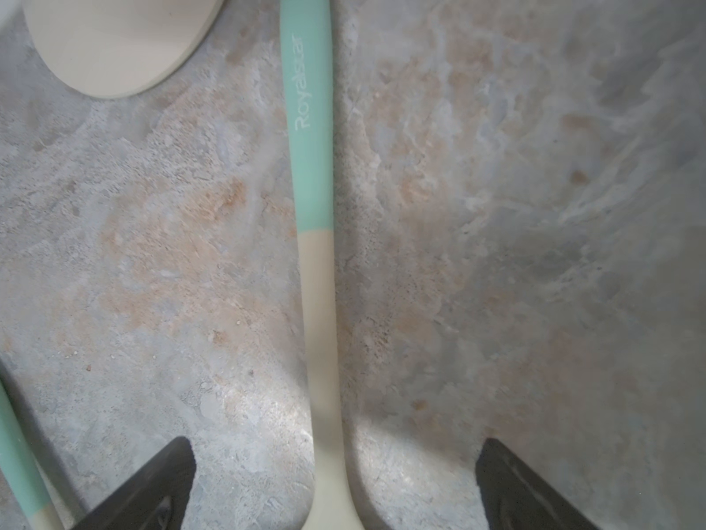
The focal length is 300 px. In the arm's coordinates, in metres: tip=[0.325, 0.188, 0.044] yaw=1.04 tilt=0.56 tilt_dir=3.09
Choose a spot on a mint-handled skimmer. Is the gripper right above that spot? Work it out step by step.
Mint-handled skimmer: pixel (313, 184)
Spot straight below the gripper: (355, 410)
Error right in the image: about -0.015 m
Error up in the image: about 0.086 m
Image right, in the arm's axes = (cos(yaw), sin(yaw)) = (cos(1.04), sin(1.04)) = (0.506, 0.862)
Image up, in the arm's axes = (-sin(yaw), cos(yaw)) = (-0.862, 0.506)
Move = error right * image right + error up * image up = -0.015 * (0.506, 0.862) + 0.086 * (-0.862, 0.506) = (-0.082, 0.031) m
Goal = tip + move = (0.325, 0.188) + (-0.082, 0.031) = (0.243, 0.219) m
Length of the move = sqrt((-0.082)^2 + 0.031^2) = 0.088 m
Lined up (within 0.02 m)? 0.088 >= 0.02, so no
